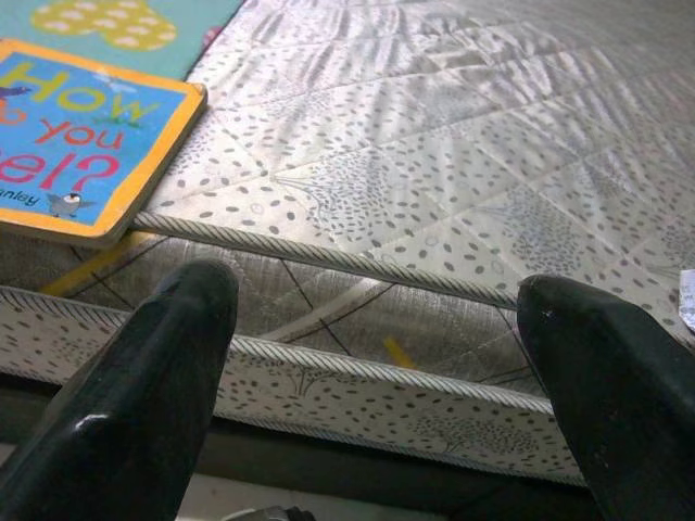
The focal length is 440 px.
* **estimated depth of the spot at pixel (343, 283):** 28 cm.
* **greater camera distance (the spot at pixel (146, 373), the spot at pixel (326, 15)):** The spot at pixel (326, 15).
* **the spot at pixel (394, 124) depth from viewpoint:** 41 cm.
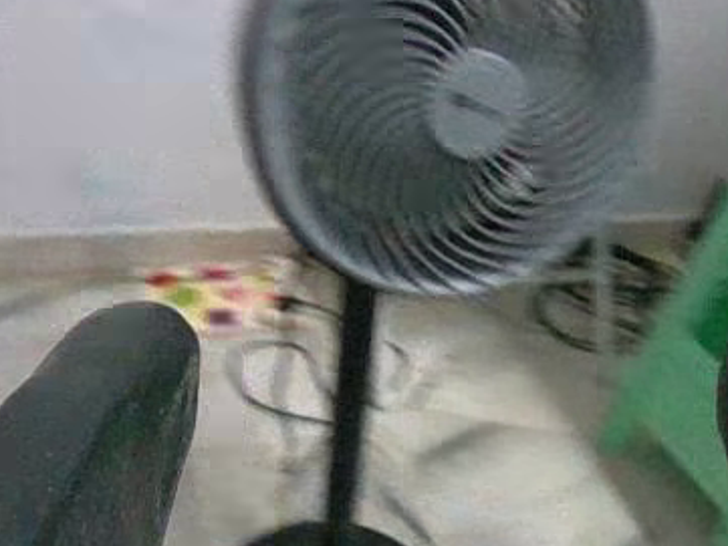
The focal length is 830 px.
* **estimated depth of the spot at pixel (406, 504):** 107 cm.
* **greater camera distance (the spot at pixel (281, 27), the spot at pixel (428, 250)):** The spot at pixel (428, 250).
* **the spot at pixel (472, 538) depth from viewpoint:** 104 cm.
